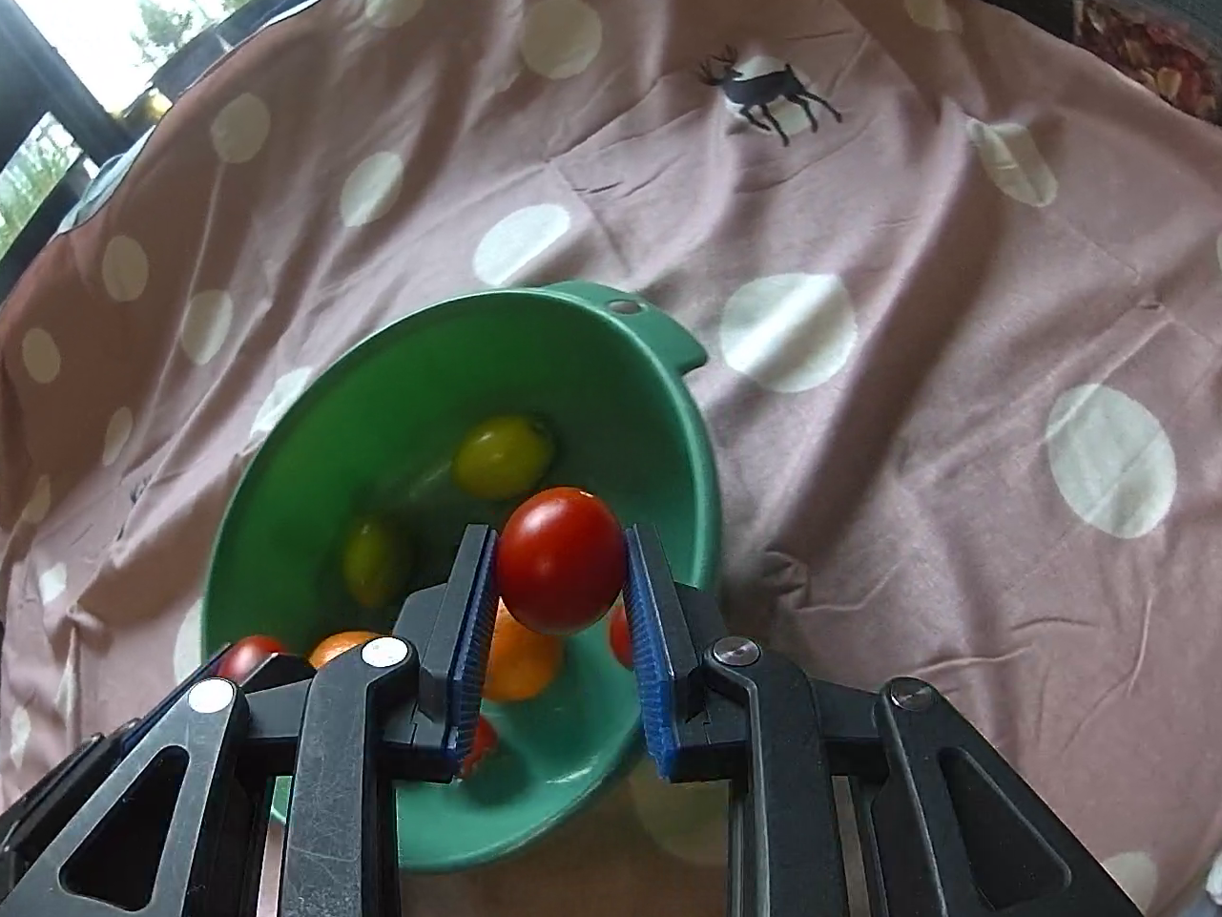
Q1. Is the width of the small red tomato seen at (563, 543) larger than 5 centimeters? Write 1 for yes and 0 for no.
A1. 0

Q2. The small red tomato seen at (563, 543) stays where it is. Does the green bowl seen at (584, 358) need to move up or down in the image to get there?
A2. Down.

Q3. Against the small red tomato seen at (563, 543), is the green bowl seen at (584, 358) farther from or nearer to the camera? Reply farther or closer.
A3. Farther.

Q4. How should the green bowl seen at (584, 358) be displaced, using the camera's left/right, up/down and forward/back directions, so that it sits where the yellow-green fruit seen at (505, 457) is? (in cm)
A4. 3.2 centimeters left / 3.9 centimeters down / 2.6 centimeters forward.

